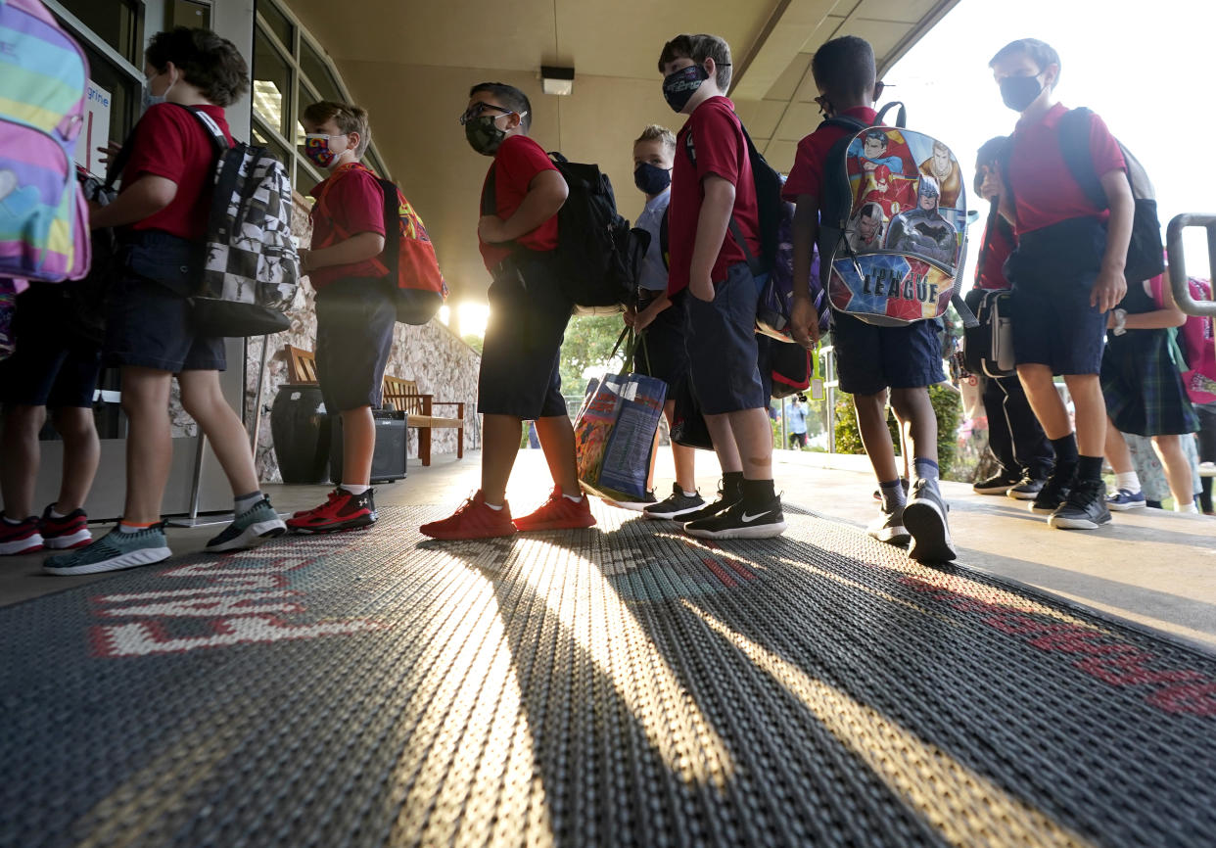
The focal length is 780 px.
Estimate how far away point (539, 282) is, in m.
1.76
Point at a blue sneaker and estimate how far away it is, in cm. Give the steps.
Pixel: (114, 552)
Edge pixels: (43, 568), (166, 541)
Size in pixels = √((166 - 43)² + (568 - 541)²) = 126 px
Real size ≈ 23.4 cm
Distance = focal length · real size / size in pixels = 780 · 23.4 / 126 = 144.9 cm
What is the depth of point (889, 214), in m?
1.49
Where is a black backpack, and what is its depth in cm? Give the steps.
Pixel: (1097, 196)
Edge pixels: (1068, 112), (1161, 270)
Size in pixels = √((1161 - 1068)² + (270 - 112)²) = 183 px
Real size ≈ 44.9 cm
Distance = focal length · real size / size in pixels = 780 · 44.9 / 183 = 191.4 cm
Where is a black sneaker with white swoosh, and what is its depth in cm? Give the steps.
Pixel: (742, 522)
Edge pixels: (684, 530), (784, 516)
Size in pixels = √((784 - 684)² + (530 - 516)²) = 101 px
Real size ≈ 21.6 cm
Distance = focal length · real size / size in pixels = 780 · 21.6 / 101 = 166.8 cm
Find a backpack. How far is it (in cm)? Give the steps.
Pixel: (246, 242)
Edge pixels: (244, 142), (246, 335)
Size in pixels = √((246 - 244)² + (335 - 142)²) = 193 px
Real size ≈ 38.1 cm
Distance = focal length · real size / size in pixels = 780 · 38.1 / 193 = 154.0 cm
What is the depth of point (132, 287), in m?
1.47
